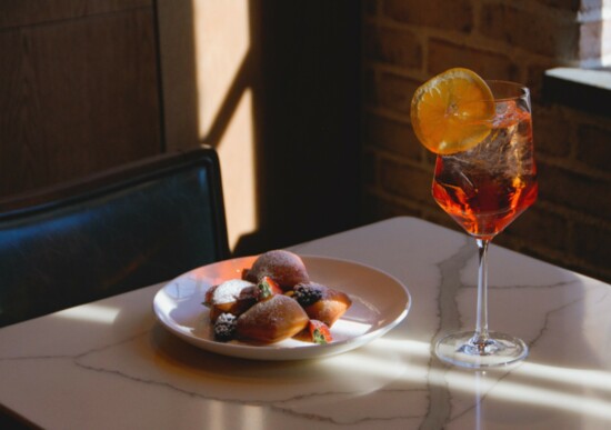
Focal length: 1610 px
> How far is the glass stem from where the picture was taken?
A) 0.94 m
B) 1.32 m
B
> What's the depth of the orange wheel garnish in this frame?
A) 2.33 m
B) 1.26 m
B
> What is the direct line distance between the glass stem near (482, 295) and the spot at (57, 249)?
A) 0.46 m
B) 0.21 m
A
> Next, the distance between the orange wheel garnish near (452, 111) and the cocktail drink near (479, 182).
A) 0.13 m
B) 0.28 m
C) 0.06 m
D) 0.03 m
C
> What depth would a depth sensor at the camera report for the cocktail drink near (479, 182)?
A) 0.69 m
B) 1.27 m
B
